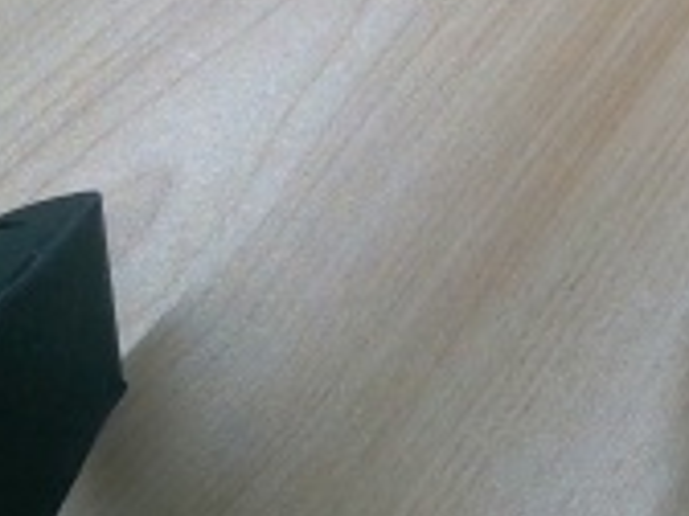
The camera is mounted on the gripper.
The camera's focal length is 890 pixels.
Operator: Check: point (104, 153) nearer than 30 centimetres to camera? (Y/N)
Robot: Y.
Operator: Check: point (6, 301) nearer than 15 centimetres to camera? (Y/N)
Robot: Y.
Operator: Check: point (301, 350) nearer than 6.1 centimetres to camera? (Y/N)
Robot: N.
Operator: Check: point (276, 202) nearer than 6.2 centimetres to camera? (Y/N)
Robot: N.
Operator: Check: point (289, 71) nearer than 26 centimetres to camera? (Y/N)
Robot: Y.
Operator: Check: point (51, 276) nearer than 6 centimetres to camera? (Y/N)
Robot: N.
